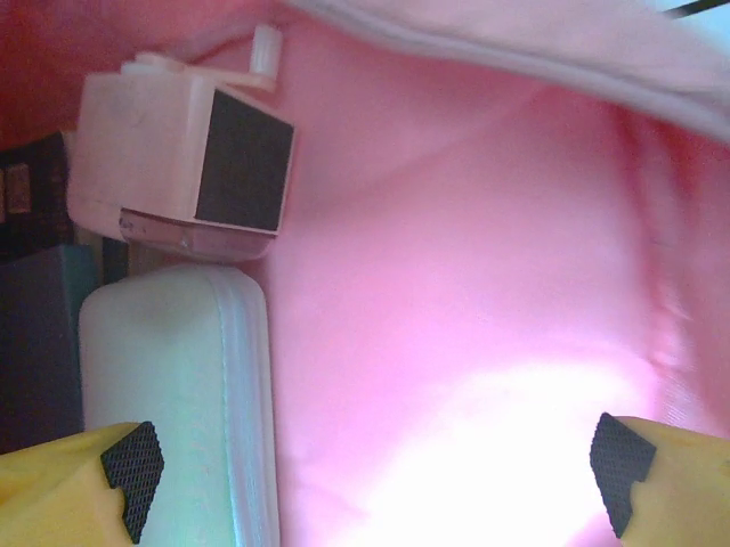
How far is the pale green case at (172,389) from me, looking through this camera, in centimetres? The depth is 16.7 cm.
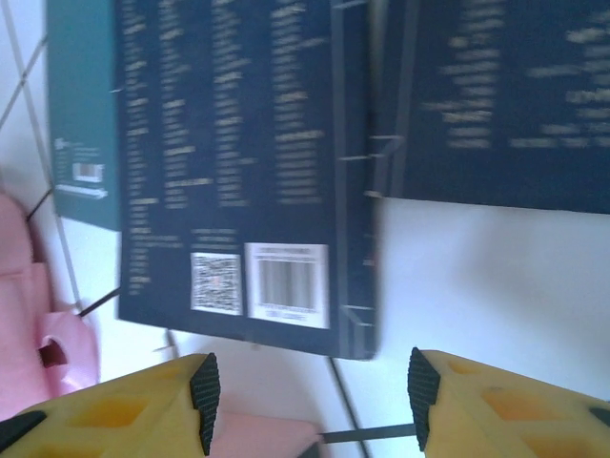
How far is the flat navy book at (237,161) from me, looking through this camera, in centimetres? The depth is 14.6 cm.
